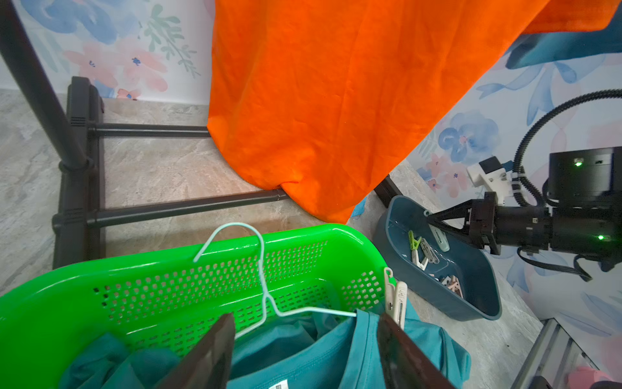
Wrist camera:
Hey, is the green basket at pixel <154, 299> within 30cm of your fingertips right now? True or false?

true

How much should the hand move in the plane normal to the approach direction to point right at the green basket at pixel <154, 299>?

15.3cm to the left, 9.5cm down

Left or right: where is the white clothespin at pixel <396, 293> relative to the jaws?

right

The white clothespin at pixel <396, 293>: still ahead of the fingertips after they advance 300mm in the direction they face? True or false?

false

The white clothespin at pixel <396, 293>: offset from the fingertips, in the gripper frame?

10.2cm to the right, 11.5cm down, 11.3cm forward

